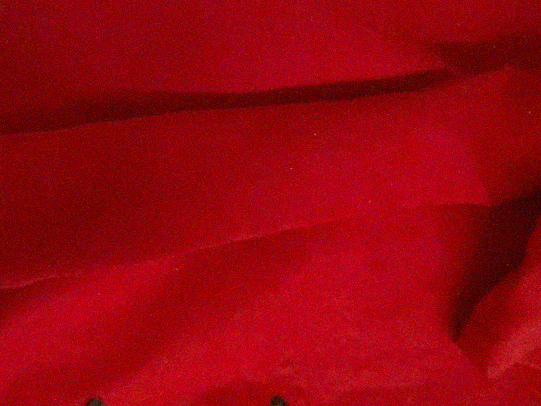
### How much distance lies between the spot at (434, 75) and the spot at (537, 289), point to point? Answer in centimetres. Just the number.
9.1

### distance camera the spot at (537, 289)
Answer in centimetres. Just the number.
20.8

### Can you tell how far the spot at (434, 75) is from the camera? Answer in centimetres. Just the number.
20.3

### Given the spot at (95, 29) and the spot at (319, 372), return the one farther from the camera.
spot at (319, 372)

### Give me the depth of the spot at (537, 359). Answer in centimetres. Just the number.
24.2

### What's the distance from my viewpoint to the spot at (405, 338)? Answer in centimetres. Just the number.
22.5

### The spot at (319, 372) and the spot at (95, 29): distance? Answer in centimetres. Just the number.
16.4

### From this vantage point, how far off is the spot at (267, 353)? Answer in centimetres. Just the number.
19.7

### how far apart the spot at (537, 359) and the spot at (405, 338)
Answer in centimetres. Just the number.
6.4

